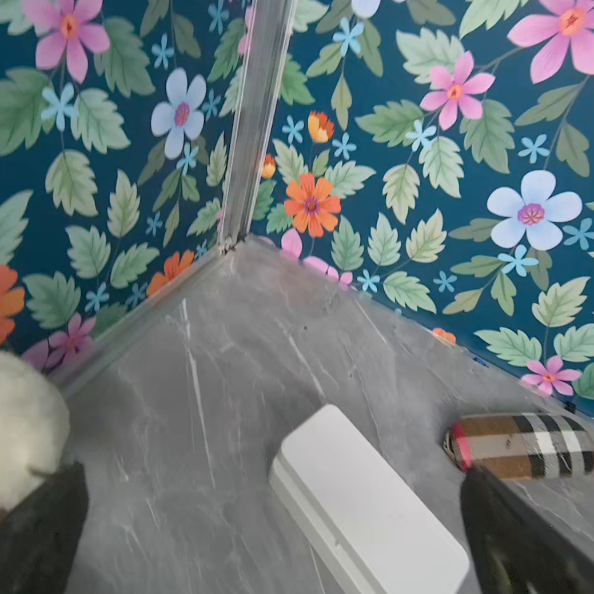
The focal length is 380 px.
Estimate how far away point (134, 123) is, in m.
0.37
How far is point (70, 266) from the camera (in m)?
0.38
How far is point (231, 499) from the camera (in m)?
0.31
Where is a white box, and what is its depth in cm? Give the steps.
Location: (367, 509)
Endpoints: (323, 561), (407, 486)
Size in pixels = sqrt((407 - 323)^2 + (561 - 486)^2) = 113 px
Physical size ≈ 8.1 cm
Depth = focal length * physical size / size in pixels = 380 * 8.1 / 113 = 27.2 cm
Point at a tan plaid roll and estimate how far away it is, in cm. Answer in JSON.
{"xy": [521, 443], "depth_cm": 36.8}
